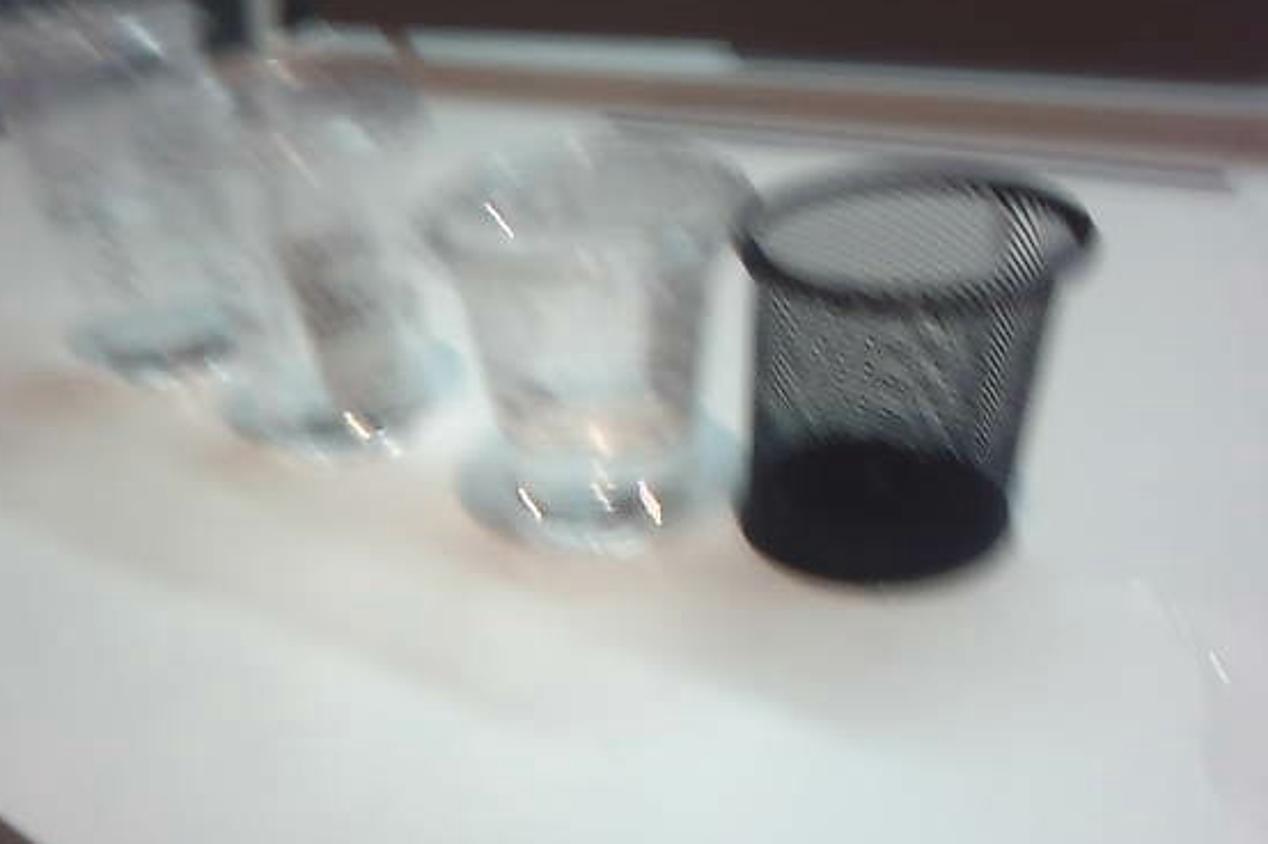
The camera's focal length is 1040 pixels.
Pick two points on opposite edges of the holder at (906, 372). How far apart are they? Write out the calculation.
Actual size ≈ 12.4 cm
Edge pixels: (913, 165), (920, 580)
Size in the image = √((920 − 913)² + (580 − 165)²) = 415 px
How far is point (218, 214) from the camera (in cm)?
34.4
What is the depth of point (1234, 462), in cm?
33.7
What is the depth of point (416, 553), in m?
0.342
